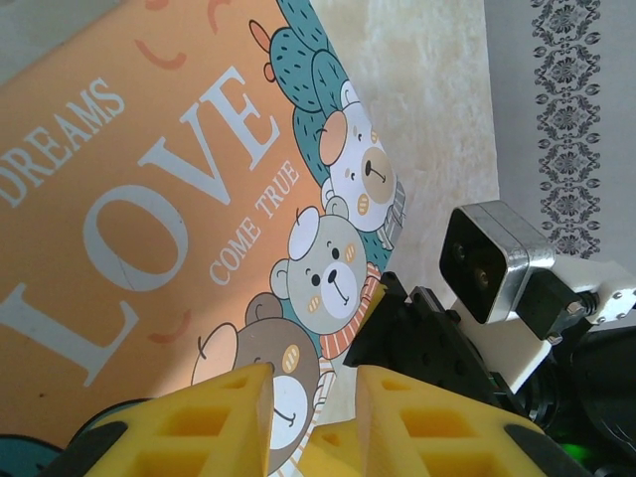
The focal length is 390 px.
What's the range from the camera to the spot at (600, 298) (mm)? 145mm
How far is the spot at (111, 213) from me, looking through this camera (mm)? 85mm
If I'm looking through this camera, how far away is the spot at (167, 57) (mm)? 92mm
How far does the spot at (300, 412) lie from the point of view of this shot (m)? 0.132m
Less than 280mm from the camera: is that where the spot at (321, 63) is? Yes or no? Yes
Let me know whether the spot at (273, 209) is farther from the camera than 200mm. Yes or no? No
